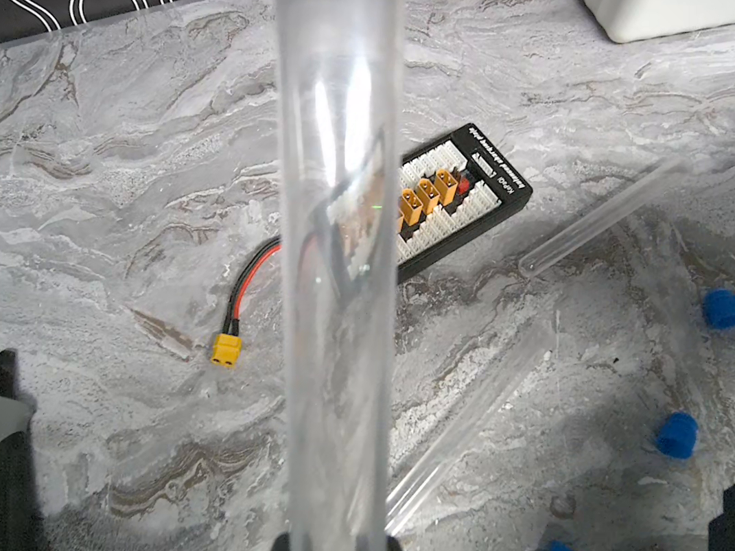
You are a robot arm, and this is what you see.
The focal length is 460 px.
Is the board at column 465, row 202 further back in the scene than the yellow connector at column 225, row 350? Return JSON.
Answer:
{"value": true}
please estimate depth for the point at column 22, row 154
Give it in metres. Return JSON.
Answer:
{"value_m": 0.332}
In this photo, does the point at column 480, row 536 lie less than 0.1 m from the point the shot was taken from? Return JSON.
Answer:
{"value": false}
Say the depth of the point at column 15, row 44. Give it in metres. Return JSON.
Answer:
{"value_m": 0.392}
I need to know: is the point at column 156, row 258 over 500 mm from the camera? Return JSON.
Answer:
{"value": false}
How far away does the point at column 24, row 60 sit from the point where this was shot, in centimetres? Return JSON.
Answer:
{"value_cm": 37.8}
